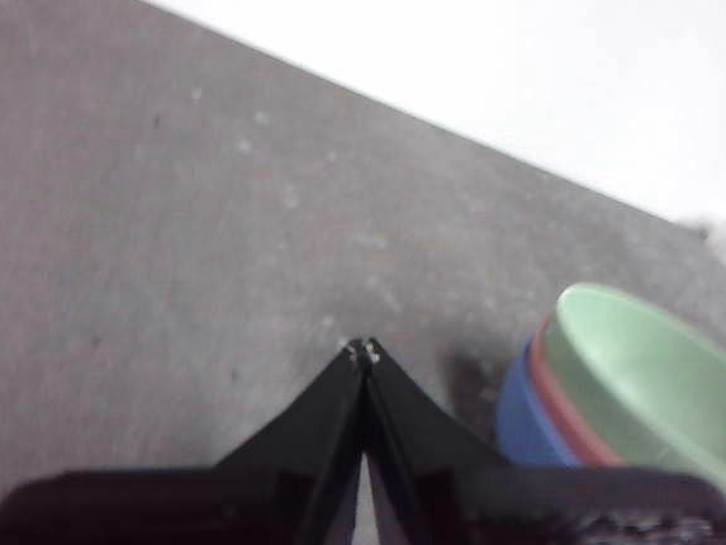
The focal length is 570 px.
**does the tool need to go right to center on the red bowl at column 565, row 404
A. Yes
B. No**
A

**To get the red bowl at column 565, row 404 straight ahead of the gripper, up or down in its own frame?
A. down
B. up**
A

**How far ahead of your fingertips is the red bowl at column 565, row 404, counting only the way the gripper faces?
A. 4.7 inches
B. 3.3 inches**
A

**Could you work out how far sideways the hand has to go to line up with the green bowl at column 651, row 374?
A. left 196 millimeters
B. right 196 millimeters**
B

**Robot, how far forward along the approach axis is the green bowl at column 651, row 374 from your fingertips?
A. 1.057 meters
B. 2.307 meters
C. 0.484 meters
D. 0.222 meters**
D

